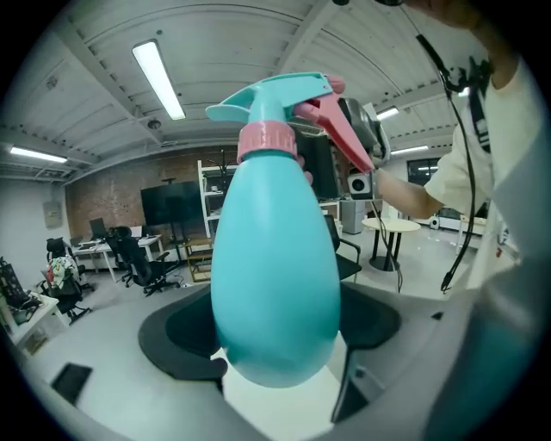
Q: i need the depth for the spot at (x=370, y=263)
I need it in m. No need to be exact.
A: Somewhere near 1.99m.
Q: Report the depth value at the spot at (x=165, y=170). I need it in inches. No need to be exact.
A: Depth: 88in.
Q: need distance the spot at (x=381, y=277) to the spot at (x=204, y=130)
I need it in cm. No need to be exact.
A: That's roughly 439cm.
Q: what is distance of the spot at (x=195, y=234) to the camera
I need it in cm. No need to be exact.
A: It's 257cm away.
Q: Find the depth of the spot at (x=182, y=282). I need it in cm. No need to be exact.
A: Looks like 183cm.
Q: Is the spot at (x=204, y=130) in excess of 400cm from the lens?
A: No
